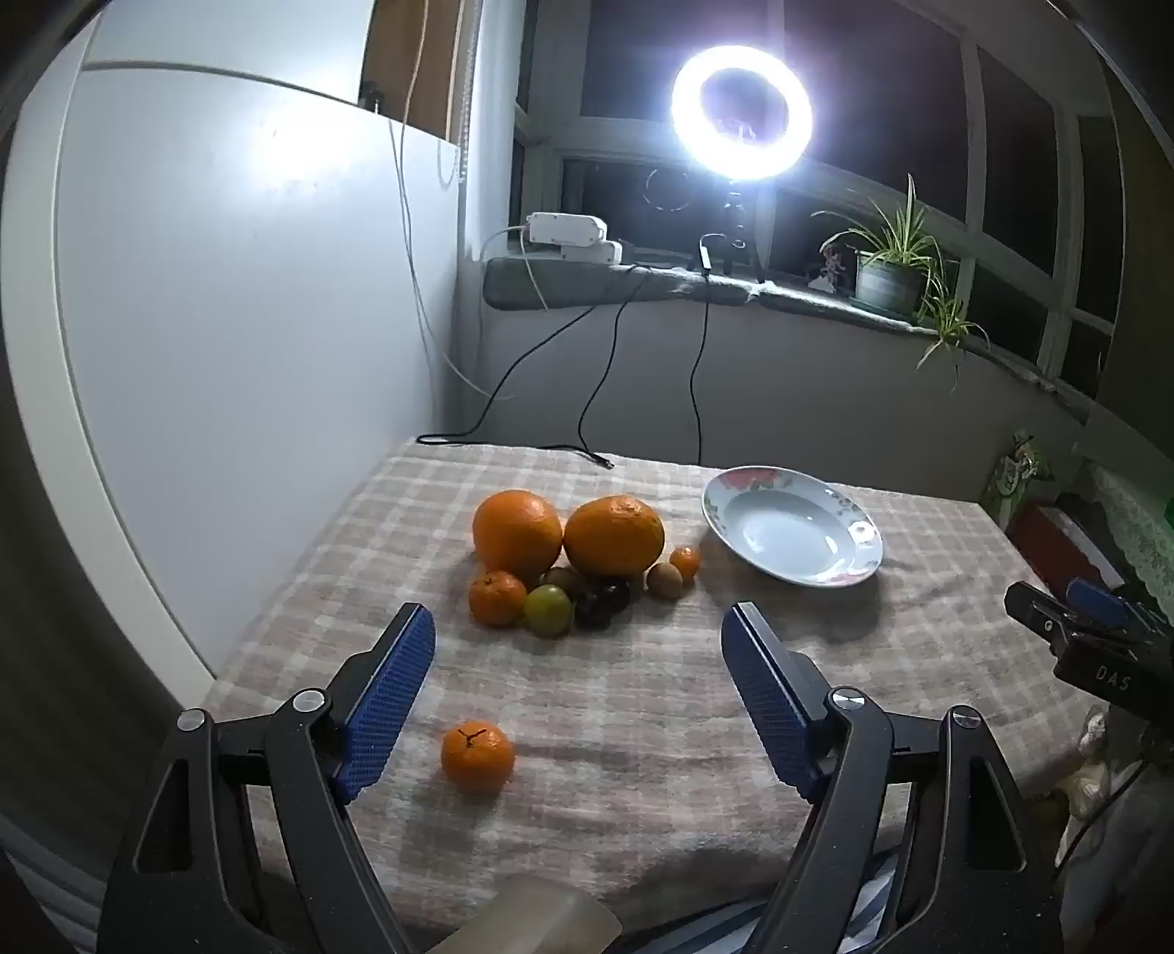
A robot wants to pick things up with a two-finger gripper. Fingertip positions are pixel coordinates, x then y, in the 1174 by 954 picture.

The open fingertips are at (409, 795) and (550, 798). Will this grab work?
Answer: No

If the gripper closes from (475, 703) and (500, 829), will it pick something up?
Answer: Yes

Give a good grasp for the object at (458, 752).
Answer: [[425, 774], [533, 750]]

